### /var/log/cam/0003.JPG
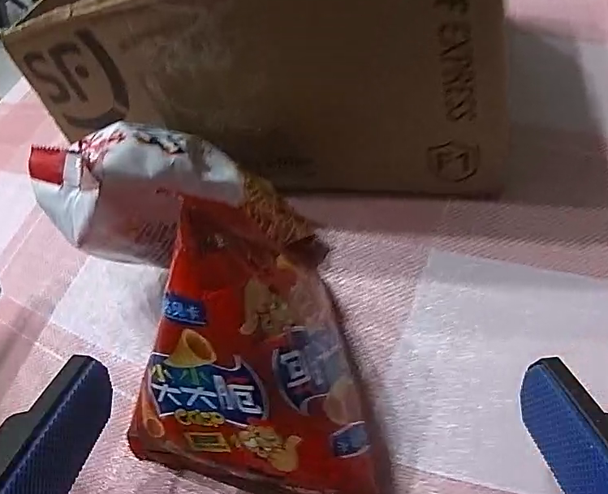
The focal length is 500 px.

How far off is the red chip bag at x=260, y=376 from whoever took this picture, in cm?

14.7

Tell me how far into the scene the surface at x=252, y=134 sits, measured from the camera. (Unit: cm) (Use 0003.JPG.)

22.2

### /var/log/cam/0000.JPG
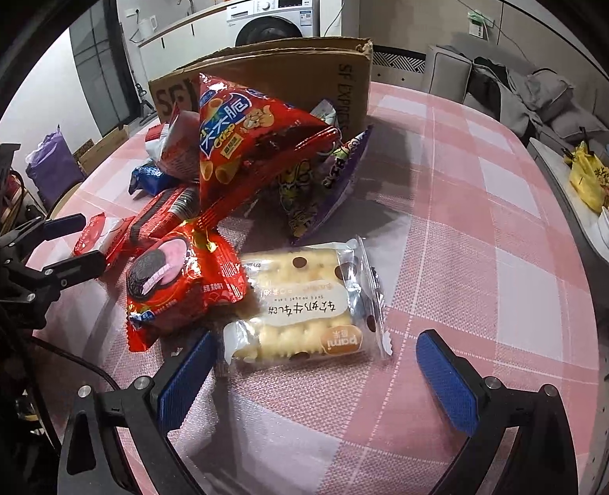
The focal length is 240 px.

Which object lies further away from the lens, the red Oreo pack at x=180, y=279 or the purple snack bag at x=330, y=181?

purple snack bag

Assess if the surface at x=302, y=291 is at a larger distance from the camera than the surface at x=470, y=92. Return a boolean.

False

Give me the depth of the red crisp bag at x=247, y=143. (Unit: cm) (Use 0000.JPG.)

13.0

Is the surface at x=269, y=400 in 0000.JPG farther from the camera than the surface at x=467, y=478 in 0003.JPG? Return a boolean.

False

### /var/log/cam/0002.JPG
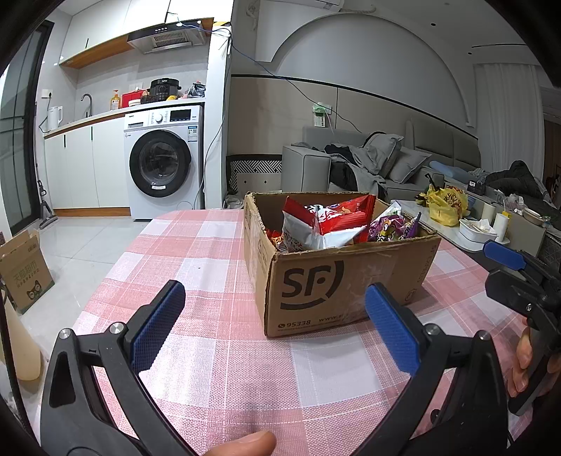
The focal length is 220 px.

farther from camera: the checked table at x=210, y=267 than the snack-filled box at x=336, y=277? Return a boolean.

True

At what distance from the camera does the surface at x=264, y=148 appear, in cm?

231.4

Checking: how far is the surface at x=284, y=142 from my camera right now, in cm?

230.4

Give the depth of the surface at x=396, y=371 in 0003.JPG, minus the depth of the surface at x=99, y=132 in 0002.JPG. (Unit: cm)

-145.2

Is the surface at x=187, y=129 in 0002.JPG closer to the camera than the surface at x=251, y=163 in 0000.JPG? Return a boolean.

False

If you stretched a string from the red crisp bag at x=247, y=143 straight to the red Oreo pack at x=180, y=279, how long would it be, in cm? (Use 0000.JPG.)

8.5

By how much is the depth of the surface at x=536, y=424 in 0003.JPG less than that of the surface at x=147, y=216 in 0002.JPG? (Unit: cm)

180.0

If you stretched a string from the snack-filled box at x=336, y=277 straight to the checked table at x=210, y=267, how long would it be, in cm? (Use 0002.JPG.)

23.8

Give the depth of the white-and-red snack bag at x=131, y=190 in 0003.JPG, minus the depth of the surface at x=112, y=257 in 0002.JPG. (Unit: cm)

-118.7

